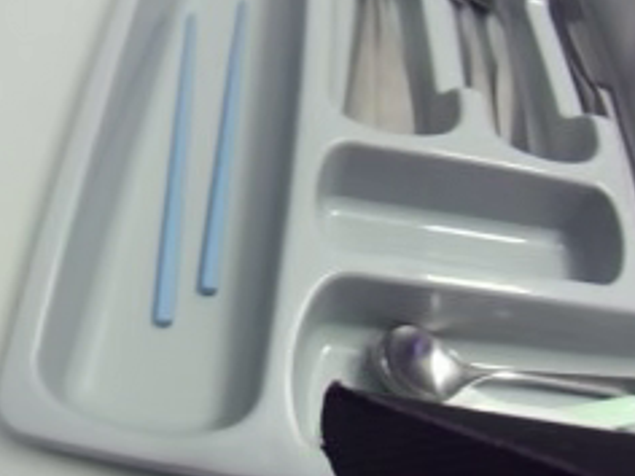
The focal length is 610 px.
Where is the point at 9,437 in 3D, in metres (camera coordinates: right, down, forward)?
(-0.107, 0.073, 0.191)

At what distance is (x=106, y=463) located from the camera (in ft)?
0.63

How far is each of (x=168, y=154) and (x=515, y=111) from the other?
0.18 meters

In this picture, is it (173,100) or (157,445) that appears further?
(173,100)

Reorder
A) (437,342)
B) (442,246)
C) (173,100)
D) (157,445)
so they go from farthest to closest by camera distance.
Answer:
(173,100) > (442,246) > (437,342) > (157,445)

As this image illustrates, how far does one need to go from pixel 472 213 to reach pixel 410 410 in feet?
0.56

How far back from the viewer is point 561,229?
247mm

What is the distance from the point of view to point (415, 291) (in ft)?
0.67

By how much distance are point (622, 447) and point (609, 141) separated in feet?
0.69

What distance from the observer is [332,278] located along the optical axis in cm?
19.8

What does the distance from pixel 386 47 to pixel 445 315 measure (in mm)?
155

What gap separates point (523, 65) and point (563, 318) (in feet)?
0.52

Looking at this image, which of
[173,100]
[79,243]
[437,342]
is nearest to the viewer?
[79,243]

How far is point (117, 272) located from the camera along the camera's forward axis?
228mm

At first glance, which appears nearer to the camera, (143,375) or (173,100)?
(143,375)

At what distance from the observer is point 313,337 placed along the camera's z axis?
215 millimetres

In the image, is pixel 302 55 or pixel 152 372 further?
pixel 302 55

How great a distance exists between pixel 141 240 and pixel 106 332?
42 millimetres

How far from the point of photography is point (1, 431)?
19.1cm

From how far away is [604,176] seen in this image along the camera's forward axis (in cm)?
23.1

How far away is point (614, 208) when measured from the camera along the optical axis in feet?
0.74

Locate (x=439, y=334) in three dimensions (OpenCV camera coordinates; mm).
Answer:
(47, 35, 226)

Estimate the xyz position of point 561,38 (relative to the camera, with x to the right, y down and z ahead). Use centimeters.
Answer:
(15.2, -11.5, 33.5)
